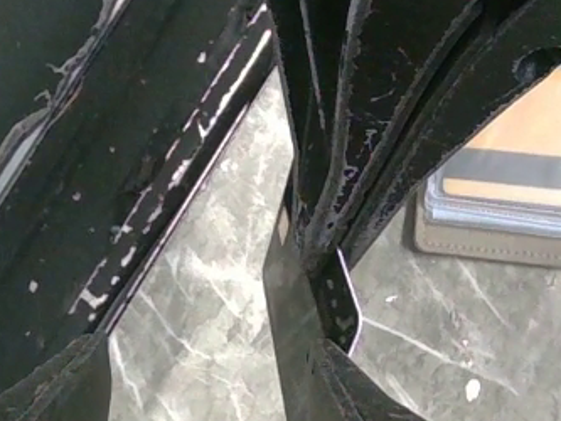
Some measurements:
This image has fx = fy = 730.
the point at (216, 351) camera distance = 28.8 cm
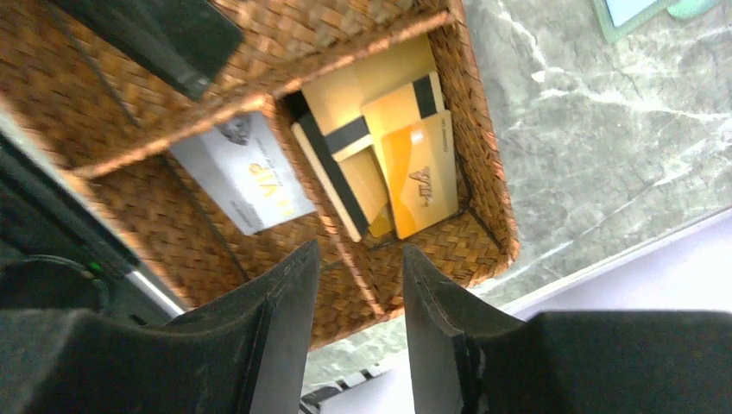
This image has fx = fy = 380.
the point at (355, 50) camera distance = 16.5 cm
